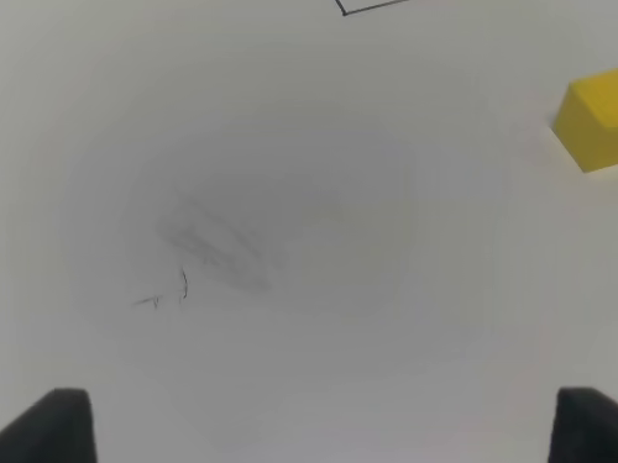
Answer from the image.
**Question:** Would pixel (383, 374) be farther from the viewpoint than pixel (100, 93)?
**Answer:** nope

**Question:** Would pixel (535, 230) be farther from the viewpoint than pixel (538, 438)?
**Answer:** yep

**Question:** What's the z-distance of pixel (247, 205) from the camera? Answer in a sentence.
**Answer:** In this image, the depth of pixel (247, 205) is roughly 38.6 cm.

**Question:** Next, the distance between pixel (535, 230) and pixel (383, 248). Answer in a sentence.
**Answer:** Pixel (383, 248) lies at a distance from pixel (535, 230) of about 7.6 cm.

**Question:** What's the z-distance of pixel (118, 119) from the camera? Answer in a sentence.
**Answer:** The depth at pixel (118, 119) is 42.2 cm.

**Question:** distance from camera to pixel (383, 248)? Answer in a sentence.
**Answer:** The estimated depth of pixel (383, 248) from the camera is 37.0 cm.

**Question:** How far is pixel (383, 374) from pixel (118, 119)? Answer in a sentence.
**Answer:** Taking depth into account, pixel (383, 374) and pixel (118, 119) are 20.8 cm apart.

